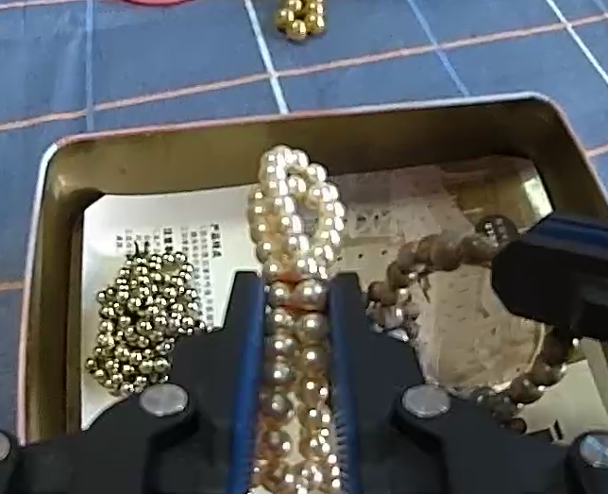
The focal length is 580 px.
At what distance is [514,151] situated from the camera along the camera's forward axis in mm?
244

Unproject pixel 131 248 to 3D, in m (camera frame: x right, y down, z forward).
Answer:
(-0.067, 0.002, 0.219)

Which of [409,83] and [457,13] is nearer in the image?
[409,83]

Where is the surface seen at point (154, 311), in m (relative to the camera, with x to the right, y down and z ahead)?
(-0.053, 0.024, 0.203)

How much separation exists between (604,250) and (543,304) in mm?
18

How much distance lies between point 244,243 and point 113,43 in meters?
0.145

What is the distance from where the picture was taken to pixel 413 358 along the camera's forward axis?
97 millimetres

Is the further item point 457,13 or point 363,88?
point 457,13

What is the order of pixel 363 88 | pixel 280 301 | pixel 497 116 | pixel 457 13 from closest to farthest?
pixel 280 301
pixel 497 116
pixel 363 88
pixel 457 13

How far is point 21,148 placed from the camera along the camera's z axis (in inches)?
9.72

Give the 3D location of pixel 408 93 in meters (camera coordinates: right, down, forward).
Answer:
(0.052, -0.075, 0.277)

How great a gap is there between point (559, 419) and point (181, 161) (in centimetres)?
17.3

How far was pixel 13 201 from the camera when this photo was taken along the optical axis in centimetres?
23.3

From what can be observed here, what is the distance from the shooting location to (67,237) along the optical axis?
0.692 ft

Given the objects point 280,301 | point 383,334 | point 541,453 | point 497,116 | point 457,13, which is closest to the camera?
point 541,453

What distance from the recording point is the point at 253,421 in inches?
3.39

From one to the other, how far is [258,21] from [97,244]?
6.20 inches

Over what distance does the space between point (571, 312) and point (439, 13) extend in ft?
0.812

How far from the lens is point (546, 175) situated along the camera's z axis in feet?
0.749

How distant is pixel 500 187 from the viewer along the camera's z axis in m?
0.245

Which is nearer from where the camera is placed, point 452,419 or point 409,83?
point 452,419

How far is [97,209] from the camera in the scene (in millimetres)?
227

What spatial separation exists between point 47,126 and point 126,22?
82 millimetres
